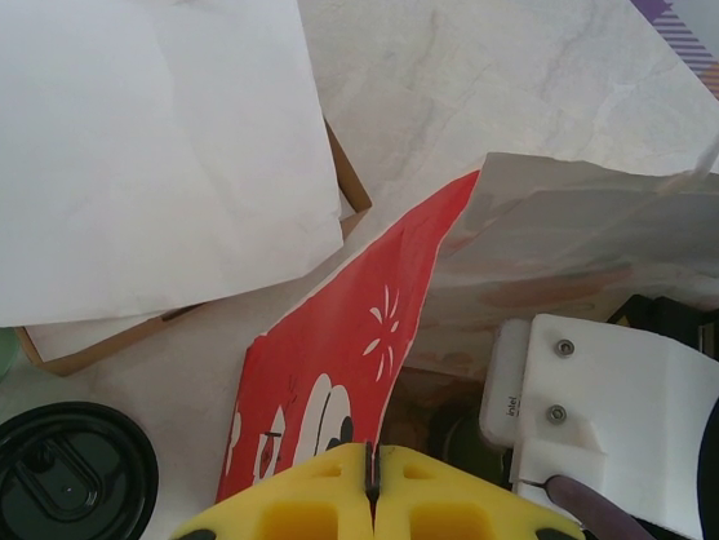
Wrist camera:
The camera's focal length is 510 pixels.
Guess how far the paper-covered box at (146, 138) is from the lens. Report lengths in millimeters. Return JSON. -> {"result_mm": 306}
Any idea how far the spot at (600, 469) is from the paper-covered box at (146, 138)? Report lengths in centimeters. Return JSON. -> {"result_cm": 29.0}
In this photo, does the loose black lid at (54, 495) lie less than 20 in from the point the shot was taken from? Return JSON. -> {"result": true}
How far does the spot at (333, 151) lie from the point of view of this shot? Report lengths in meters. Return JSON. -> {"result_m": 0.327}
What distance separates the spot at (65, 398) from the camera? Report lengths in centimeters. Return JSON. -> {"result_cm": 29.2}
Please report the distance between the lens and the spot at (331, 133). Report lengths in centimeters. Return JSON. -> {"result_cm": 32.7}
